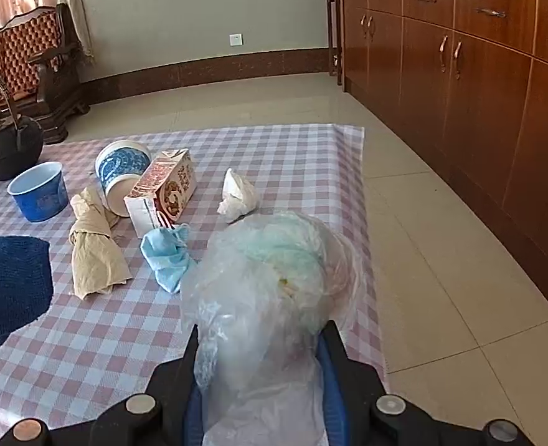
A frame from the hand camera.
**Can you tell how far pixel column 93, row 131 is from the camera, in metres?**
I'd estimate 2.044 metres.

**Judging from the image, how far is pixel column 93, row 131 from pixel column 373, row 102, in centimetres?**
It's about 159.0 centimetres.

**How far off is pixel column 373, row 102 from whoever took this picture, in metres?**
Pixel column 373, row 102 sits about 1.855 metres away.

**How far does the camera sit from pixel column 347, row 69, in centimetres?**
The depth is 214.2 centimetres.

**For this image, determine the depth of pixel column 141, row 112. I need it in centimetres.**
That's 222.9 centimetres.

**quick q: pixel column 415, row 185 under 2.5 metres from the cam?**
yes

